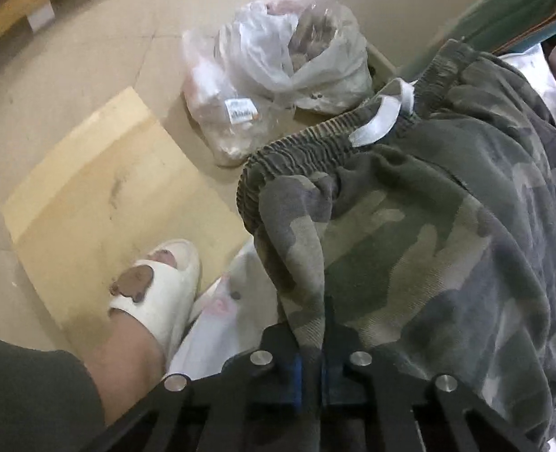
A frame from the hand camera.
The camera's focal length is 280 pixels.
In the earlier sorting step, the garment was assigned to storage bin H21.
**Question:** What is the depth separation between the cardboard sheet at [114, 197] and the plastic bag at [280, 62], the farther of the two? (in cm)
**Answer:** 12.5 centimeters

**Question:** How far from the camera would you say pixel [403, 46] is? (in cm)
**Answer:** 49.0 centimeters

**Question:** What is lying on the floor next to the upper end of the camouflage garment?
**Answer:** Crumpled, translucent plastic bags are lying on the floor next to the garment.

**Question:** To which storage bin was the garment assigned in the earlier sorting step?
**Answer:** The garment was assigned to storage bin H21.

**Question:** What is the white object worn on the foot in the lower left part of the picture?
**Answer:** It is a white open sandal or slipper.

**Question:** How far from pixel [381, 171] is the plastic bag at [280, 62]? (in cm)
**Answer:** 51.1 centimeters

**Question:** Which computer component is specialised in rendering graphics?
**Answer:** The graphics processing unit (GPU)

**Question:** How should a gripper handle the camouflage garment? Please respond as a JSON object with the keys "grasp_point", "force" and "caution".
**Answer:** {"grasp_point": "gathered edge of the waistband", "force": "gentle but firm", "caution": "lift slowly so that the fabric does not snag"}

